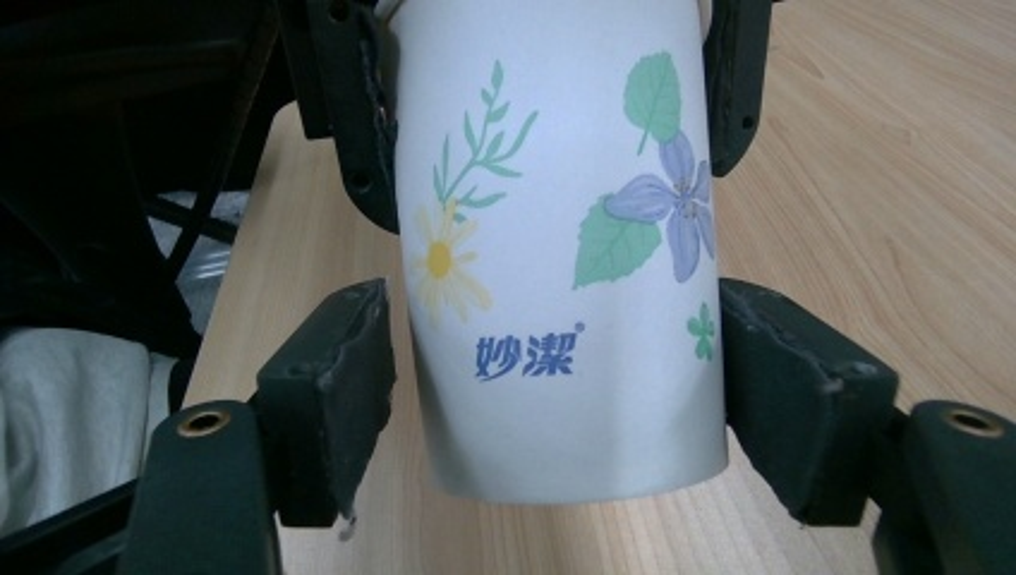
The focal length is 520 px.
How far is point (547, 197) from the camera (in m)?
0.076
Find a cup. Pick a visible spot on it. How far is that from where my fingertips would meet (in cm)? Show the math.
Where the fingertips would meet: pixel (548, 317), depth ≈ 11.2 cm
Cup: pixel (554, 183), depth ≈ 7.6 cm
Ahead = object depth - fingertip depth = 7.6 - 11.2 = -3.6 cm
Right of the fingertips ≈ -0.2 cm
Down from the fingertips ≈ -2.2 cm
Straight-line distance = sqrt(ahead^2 + right^2 + down^2) = sqrt((-3.6)^2 + (-0.2)^2 + (-2.2)^2) = 4.2 cm
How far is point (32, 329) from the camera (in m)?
0.296
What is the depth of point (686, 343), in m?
0.081
